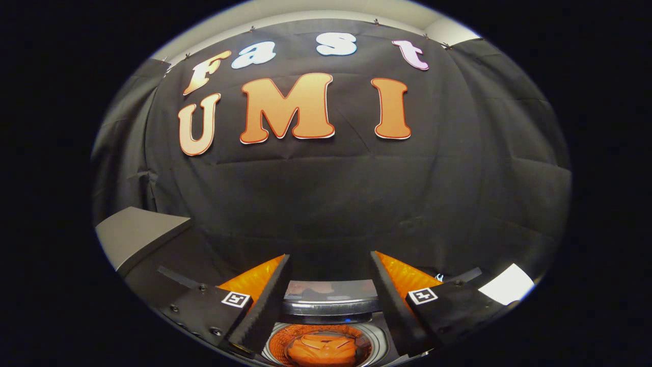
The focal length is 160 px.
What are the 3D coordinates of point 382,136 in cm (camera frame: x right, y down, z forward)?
(20.2, -22.2, 58.8)

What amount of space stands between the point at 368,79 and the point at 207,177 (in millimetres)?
866

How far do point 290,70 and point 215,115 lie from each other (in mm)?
404

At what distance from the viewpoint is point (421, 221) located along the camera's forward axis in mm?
692

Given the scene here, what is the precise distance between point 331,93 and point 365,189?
456 millimetres

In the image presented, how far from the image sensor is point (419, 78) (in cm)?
53.0

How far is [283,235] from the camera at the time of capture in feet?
2.227

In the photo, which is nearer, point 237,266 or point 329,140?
point 329,140

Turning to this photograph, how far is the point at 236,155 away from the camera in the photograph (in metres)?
0.586

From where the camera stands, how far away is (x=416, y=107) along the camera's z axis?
1.844ft

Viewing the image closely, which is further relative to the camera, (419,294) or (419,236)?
(419,236)

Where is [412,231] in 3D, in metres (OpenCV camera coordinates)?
(0.400, 0.251, 0.702)

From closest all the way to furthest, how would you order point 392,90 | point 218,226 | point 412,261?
point 392,90 → point 218,226 → point 412,261

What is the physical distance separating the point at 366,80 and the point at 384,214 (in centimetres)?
65.9

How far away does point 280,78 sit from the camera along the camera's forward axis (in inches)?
20.11

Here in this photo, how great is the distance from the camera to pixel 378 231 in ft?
2.263

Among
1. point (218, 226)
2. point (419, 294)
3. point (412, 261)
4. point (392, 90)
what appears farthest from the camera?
point (412, 261)

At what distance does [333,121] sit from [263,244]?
0.695 m

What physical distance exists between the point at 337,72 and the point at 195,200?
97.0 cm

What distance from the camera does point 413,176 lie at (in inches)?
24.90

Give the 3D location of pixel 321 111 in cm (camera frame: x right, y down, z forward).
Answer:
(-3.4, -31.8, 55.5)

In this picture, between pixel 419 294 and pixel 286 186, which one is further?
pixel 286 186

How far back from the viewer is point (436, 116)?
1.875 ft
